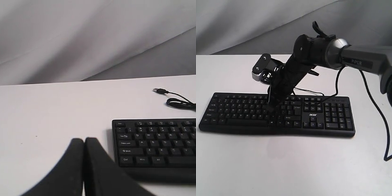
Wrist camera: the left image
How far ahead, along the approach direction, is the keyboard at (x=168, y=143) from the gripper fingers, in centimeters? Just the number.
22.2
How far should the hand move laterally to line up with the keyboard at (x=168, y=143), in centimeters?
13.4 right
